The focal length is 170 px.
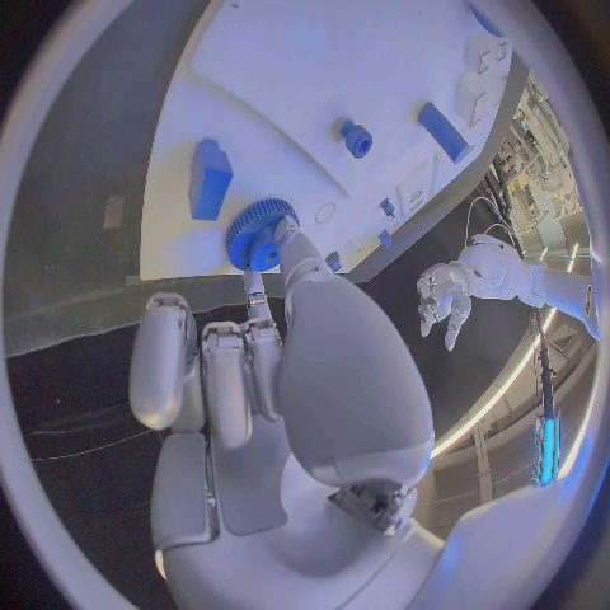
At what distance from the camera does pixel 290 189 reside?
114 millimetres

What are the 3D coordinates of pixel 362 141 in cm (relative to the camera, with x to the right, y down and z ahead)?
(3.2, -6.6, 6.8)

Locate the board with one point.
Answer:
(331, 76)

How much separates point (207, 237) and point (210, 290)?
7.1 centimetres

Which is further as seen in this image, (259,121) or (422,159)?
(422,159)

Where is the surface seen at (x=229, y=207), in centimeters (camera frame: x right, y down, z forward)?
(-4.5, -5.0, 9.9)

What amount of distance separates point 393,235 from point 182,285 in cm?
39.8

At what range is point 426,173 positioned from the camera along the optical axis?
164 millimetres

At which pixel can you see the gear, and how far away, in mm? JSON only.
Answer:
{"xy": [261, 234], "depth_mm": 116}

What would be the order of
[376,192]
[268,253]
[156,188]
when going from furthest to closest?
[376,192], [268,253], [156,188]

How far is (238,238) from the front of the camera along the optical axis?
11.0 centimetres

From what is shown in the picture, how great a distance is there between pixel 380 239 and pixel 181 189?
311 millimetres

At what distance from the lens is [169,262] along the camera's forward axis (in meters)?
0.104

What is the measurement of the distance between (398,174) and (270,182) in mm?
153

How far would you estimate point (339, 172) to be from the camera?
0.101 metres

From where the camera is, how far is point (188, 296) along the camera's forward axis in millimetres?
152

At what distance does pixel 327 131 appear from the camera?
2.81 inches

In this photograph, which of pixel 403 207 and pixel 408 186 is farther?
pixel 403 207

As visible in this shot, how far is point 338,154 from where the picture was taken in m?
0.088
